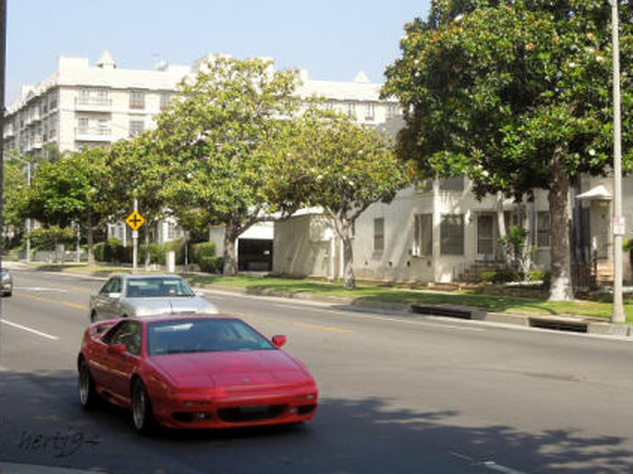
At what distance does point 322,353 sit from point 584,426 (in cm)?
790

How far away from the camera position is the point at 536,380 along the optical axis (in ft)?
45.2

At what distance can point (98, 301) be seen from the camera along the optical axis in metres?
21.0

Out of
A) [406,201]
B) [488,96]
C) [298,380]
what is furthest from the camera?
[406,201]

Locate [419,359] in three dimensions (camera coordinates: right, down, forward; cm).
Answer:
(182, 217, 1649)

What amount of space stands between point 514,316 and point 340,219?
15.1 m

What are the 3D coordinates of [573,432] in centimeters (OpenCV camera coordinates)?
(268, 204, 964)

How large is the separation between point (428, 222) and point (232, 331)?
103 feet

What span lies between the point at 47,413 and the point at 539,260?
2889cm

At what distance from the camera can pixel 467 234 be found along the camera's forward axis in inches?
1598

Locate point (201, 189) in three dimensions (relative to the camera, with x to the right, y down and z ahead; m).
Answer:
(-5.73, -2.39, 47.18)

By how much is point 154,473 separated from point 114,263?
71.5 meters

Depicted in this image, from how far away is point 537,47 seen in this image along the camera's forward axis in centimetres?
2487

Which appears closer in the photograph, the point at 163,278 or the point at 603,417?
the point at 603,417

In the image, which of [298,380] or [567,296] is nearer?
[298,380]

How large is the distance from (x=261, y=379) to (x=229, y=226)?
4219cm

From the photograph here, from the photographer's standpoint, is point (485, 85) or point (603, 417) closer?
point (603, 417)

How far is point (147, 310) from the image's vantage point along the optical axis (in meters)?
18.4

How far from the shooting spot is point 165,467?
8565 mm

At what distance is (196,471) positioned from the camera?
8353 millimetres

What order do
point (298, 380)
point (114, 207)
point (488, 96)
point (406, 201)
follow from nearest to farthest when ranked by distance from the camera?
point (298, 380)
point (488, 96)
point (406, 201)
point (114, 207)

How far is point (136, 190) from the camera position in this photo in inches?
2021

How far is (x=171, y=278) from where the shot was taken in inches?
800
